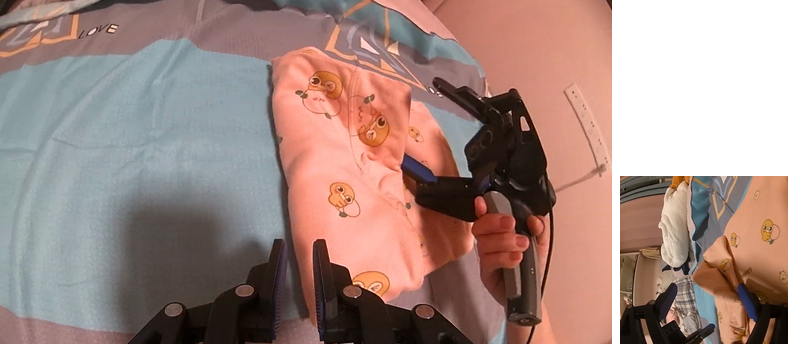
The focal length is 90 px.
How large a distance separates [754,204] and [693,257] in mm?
573

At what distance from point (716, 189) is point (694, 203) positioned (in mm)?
89

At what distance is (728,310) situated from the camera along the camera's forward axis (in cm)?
13.3

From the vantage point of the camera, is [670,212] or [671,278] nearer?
[670,212]

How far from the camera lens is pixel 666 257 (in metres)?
0.576

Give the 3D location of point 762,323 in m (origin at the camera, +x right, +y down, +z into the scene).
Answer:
(0.042, 0.047, 0.042)

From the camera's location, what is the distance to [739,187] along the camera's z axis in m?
0.109

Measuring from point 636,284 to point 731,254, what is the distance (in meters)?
1.702

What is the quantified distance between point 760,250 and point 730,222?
81mm

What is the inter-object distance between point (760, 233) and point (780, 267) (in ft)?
0.142

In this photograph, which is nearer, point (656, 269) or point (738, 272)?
point (738, 272)

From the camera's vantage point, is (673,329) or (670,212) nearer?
(673,329)

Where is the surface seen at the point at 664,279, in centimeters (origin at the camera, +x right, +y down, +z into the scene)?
(-65.7, 31.9, 134.1)

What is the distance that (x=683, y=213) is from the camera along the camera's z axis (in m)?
0.385

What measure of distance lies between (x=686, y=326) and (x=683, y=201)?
3.465 ft

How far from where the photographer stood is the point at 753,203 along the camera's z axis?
0.259ft

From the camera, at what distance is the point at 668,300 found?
82mm

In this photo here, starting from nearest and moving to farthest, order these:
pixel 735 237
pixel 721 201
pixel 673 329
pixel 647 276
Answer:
pixel 735 237 → pixel 721 201 → pixel 673 329 → pixel 647 276

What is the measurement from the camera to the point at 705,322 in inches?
17.74

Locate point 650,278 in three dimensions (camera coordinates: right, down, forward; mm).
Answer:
(-1055, 361, 1479)

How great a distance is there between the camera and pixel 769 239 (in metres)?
0.068

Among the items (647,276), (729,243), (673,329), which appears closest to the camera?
(729,243)

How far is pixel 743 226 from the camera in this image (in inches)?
4.24
